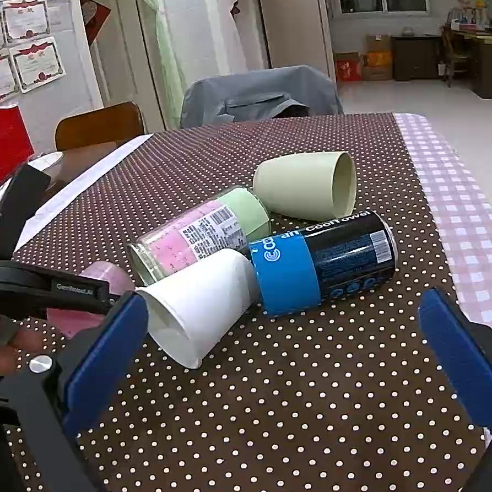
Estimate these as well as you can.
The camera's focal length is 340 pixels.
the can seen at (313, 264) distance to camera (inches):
10
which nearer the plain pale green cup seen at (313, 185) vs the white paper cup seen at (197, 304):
white paper cup
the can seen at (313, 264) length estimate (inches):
4
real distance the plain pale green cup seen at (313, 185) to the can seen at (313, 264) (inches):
5
